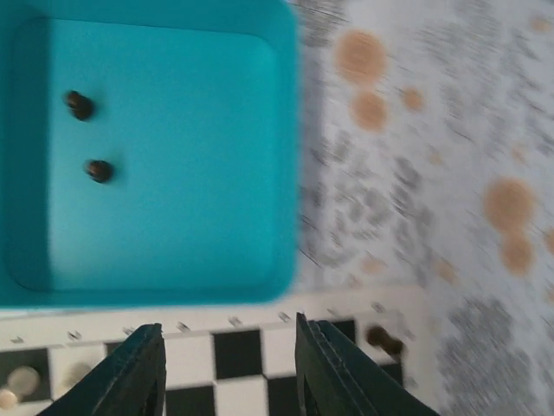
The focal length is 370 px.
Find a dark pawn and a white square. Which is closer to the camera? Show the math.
Dark pawn: pixel (80, 104), depth ~ 23.3 cm
White square: pixel (241, 393), depth ~ 26.8 cm
Comparison: 23.3 < 26.8
Closer: dark pawn
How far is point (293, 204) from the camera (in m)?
0.229
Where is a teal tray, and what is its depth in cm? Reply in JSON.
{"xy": [171, 236], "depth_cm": 26.1}
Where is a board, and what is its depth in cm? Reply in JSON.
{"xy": [230, 363], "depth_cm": 26.7}
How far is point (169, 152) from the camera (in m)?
0.261
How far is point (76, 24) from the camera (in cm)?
25.2
